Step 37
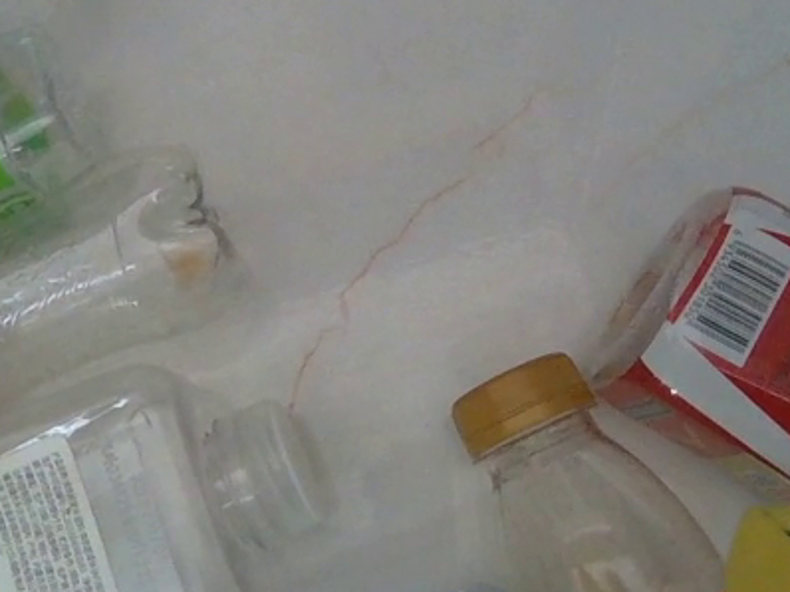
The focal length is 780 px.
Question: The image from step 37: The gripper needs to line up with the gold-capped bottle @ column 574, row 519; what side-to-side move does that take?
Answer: right: 6.4 cm

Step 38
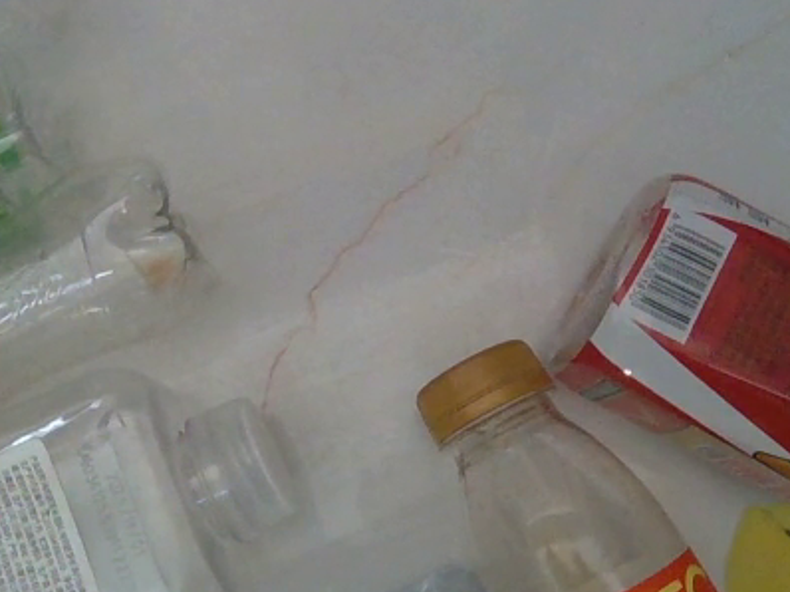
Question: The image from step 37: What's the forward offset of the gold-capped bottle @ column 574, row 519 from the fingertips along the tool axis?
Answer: 9.1 cm

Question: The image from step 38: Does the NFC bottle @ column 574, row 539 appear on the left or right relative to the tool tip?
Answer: right

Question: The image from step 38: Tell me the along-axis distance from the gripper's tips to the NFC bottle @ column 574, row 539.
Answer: 8.8 cm

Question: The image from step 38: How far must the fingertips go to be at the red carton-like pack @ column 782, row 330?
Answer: 16.1 cm

